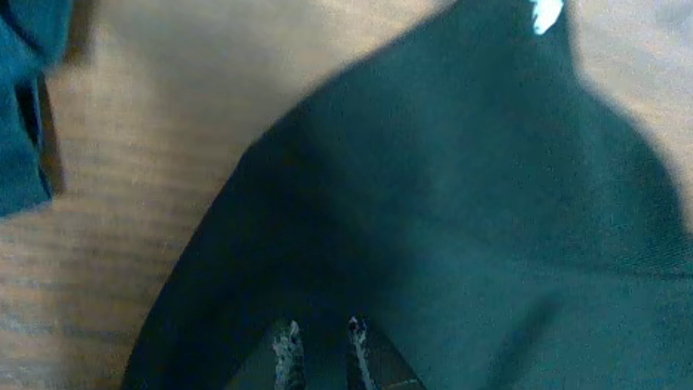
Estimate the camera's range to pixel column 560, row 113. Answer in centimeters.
21.1 centimeters
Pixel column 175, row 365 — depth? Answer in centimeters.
13.5 centimeters
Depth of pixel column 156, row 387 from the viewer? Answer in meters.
0.132 meters
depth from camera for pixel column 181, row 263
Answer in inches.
5.6 inches
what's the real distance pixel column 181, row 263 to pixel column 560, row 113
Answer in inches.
6.6 inches
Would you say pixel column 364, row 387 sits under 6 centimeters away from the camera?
no
